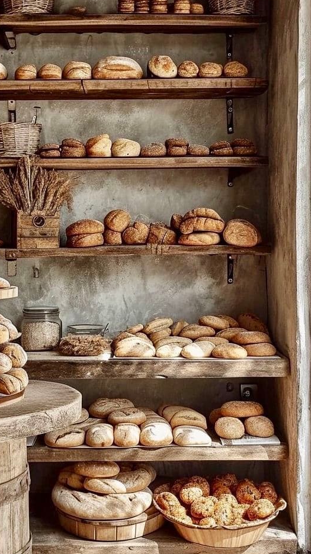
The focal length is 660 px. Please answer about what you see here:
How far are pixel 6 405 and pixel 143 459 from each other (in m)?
1.27

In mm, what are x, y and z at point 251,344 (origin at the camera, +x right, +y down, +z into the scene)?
(510, 356, 3584)

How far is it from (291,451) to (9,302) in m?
1.81

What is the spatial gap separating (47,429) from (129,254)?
1544 mm

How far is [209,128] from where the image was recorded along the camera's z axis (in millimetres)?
3992

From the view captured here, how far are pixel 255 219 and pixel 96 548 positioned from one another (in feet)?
6.62

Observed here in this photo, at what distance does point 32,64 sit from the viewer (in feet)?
12.8

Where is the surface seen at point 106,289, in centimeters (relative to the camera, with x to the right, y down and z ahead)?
(-29, 7, 402)

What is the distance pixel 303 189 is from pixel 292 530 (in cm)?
171

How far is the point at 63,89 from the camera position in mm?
3582

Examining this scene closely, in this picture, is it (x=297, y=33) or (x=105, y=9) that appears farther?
(x=105, y=9)

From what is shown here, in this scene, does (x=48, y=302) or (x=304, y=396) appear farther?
(x=48, y=302)

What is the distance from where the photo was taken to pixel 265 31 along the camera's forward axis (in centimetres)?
393

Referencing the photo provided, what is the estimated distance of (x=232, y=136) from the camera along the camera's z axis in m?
4.00

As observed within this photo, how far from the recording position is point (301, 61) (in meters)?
3.24

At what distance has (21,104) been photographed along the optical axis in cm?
393

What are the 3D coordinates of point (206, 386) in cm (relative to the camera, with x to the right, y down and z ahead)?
(30, 65, 405)

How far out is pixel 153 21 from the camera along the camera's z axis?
3.61 m

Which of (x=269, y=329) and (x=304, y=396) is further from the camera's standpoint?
(x=269, y=329)

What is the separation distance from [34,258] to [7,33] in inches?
51.9

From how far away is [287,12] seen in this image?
3432 mm
